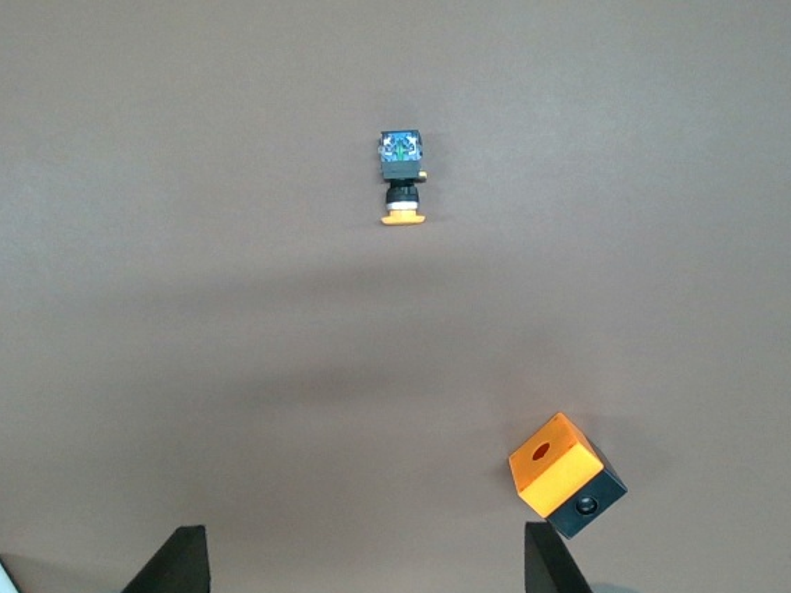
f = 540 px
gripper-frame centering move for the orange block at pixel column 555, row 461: 15 centimetres right, 8 centimetres down
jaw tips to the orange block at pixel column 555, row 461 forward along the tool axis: 30 centimetres
